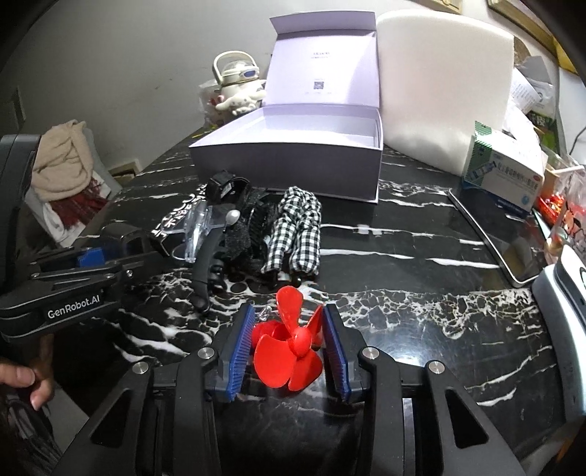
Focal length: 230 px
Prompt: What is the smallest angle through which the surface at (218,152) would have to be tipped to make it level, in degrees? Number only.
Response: 89

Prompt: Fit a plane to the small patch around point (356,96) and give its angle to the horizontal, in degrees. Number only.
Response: 54

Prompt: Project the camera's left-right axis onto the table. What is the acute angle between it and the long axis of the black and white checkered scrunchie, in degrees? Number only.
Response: 79

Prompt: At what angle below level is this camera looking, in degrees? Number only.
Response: 43

